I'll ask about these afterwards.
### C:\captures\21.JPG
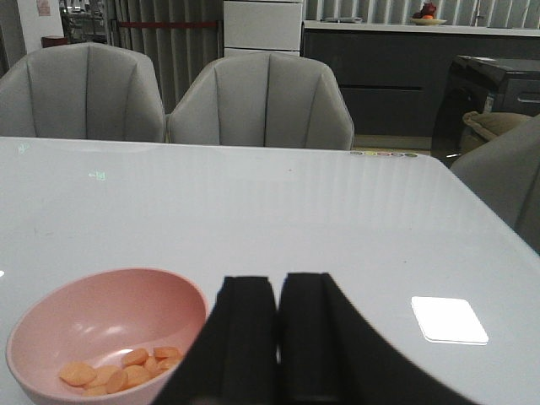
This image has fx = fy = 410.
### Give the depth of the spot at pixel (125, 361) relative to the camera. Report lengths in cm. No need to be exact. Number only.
33

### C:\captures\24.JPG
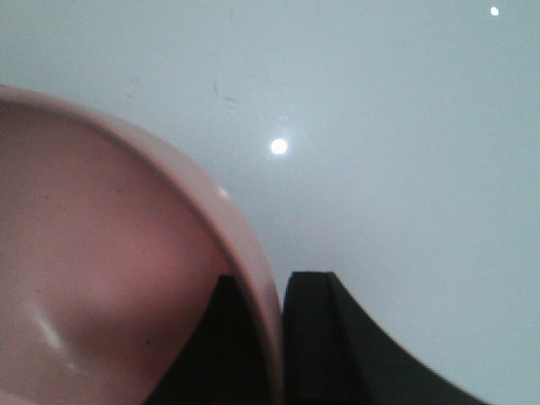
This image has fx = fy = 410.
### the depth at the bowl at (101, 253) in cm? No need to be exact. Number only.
16

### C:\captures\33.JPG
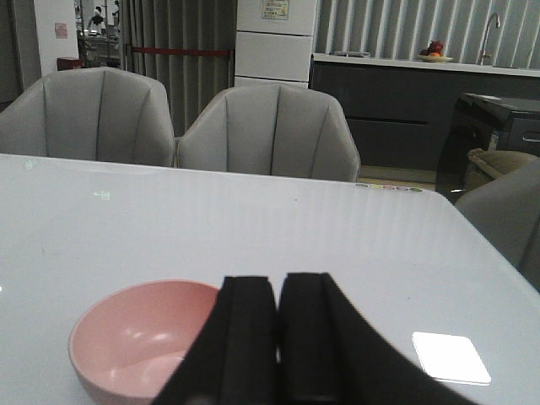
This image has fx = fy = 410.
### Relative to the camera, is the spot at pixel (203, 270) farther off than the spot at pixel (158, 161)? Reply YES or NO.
NO

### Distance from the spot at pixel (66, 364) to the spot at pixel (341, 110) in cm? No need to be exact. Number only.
94

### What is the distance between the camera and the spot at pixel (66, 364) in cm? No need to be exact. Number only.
36

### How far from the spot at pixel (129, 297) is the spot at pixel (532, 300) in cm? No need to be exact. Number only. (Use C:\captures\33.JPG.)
47

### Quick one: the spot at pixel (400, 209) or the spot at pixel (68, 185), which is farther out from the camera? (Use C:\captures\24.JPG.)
spot at pixel (400, 209)

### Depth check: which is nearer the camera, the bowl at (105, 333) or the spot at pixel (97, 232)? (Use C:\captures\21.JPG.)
bowl at (105, 333)

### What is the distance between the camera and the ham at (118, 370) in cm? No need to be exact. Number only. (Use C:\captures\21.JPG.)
31

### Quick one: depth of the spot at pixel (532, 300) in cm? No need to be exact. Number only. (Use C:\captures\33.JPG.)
51

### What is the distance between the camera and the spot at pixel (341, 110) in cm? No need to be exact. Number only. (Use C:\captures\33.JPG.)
114

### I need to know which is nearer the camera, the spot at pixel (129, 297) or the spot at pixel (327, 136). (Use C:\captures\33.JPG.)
spot at pixel (129, 297)

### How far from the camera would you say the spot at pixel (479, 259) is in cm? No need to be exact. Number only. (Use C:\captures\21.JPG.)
51

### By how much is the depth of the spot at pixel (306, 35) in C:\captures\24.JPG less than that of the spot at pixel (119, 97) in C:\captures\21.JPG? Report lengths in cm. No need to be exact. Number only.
73

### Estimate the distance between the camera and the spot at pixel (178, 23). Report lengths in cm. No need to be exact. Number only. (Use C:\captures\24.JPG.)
41

